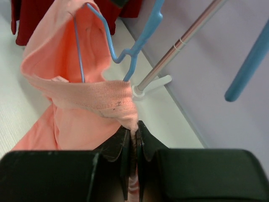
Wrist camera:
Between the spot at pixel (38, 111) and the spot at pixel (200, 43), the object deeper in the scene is the spot at pixel (200, 43).
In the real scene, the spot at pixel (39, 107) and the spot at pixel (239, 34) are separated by 596 mm, point to point.
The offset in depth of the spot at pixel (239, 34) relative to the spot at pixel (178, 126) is -185 mm.
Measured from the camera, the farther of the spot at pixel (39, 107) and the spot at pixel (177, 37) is the spot at pixel (177, 37).
